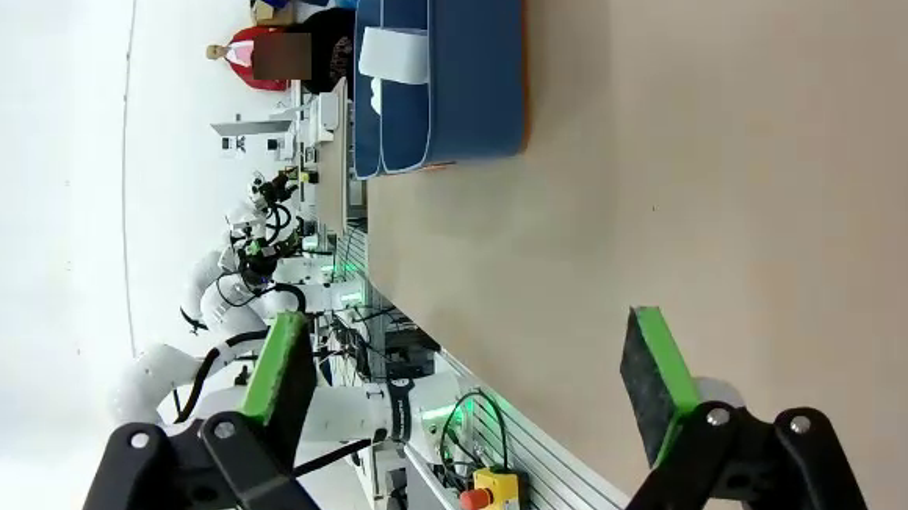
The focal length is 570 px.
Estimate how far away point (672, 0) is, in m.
0.320
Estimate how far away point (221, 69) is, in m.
5.270
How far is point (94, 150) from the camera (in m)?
4.773
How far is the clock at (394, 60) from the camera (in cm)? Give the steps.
Real span ≈ 5.0 cm
Opposite edges: (393, 79), (396, 31)
Apparent span = √((396 − 393)² + (79 − 31)²) = 48 px
Depth = focal length × real span ÷ apparent span = 570 × 5.0 ÷ 48 = 59.4 cm
